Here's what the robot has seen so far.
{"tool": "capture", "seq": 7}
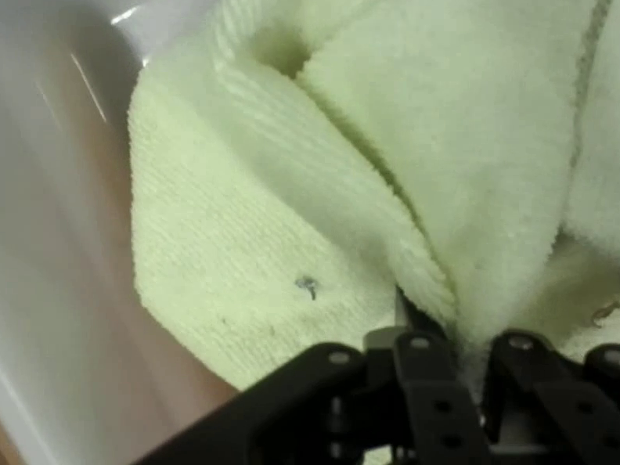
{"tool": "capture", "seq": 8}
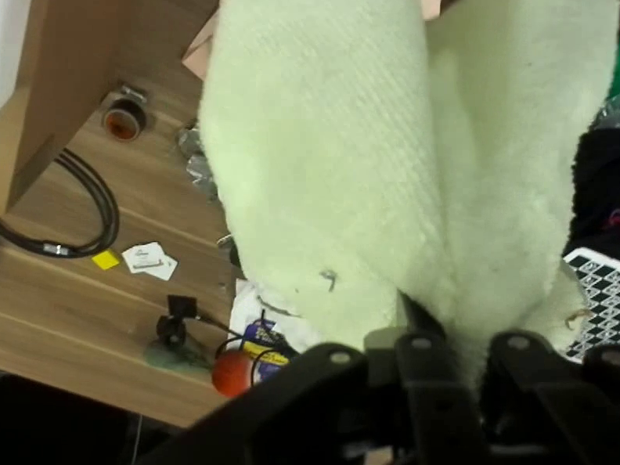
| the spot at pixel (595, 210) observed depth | 57.8 cm. |
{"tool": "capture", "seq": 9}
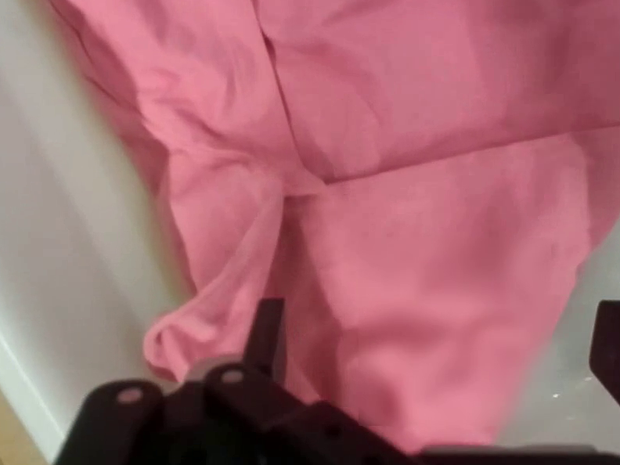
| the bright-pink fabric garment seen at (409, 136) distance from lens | 22.0 cm. |
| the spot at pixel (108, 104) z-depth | 22.1 cm. |
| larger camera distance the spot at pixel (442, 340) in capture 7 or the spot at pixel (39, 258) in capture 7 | The spot at pixel (39, 258) in capture 7. |
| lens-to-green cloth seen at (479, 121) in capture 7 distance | 13.4 cm. |
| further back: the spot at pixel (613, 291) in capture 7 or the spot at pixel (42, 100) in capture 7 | The spot at pixel (42, 100) in capture 7. |
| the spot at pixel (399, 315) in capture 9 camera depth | 23.2 cm. |
